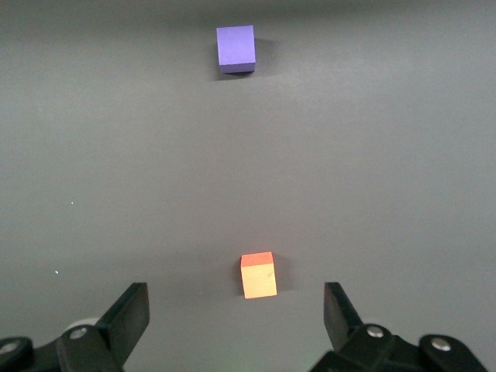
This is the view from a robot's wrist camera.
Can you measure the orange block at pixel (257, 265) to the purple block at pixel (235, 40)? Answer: Best guess: 0.397 m.
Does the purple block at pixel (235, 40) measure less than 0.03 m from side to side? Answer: No.
